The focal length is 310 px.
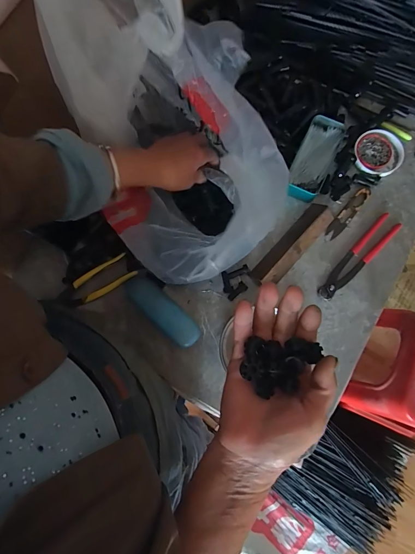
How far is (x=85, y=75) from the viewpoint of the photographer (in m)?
0.31

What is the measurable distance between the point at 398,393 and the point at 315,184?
2.144 ft

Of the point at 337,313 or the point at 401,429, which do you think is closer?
the point at 337,313

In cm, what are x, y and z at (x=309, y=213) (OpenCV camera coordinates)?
(19.2, -11.9, 59.0)

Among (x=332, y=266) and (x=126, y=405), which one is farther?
(x=332, y=266)

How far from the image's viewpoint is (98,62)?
30.1 cm

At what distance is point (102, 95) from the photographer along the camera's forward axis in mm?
328

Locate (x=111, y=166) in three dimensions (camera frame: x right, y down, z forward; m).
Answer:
(-0.113, -0.129, 0.368)

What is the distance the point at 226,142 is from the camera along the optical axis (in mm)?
388

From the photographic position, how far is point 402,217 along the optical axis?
58.9 centimetres

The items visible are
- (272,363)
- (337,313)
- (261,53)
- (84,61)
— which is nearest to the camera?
(272,363)

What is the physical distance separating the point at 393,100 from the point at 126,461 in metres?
0.78

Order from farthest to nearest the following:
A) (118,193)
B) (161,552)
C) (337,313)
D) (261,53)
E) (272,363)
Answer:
(261,53)
(337,313)
(118,193)
(272,363)
(161,552)

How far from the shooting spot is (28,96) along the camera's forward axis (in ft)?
1.44

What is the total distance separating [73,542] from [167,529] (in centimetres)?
6.9

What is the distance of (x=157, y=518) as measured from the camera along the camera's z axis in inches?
7.73

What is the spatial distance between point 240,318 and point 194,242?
7.72 inches

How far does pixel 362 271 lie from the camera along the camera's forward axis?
1.897 ft

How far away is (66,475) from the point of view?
0.18m

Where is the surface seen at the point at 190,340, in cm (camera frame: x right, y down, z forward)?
(-2.9, 10.7, 53.1)

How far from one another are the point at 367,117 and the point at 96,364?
66.5 cm

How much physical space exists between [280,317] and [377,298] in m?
0.36

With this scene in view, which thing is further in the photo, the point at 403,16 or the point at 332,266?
the point at 403,16
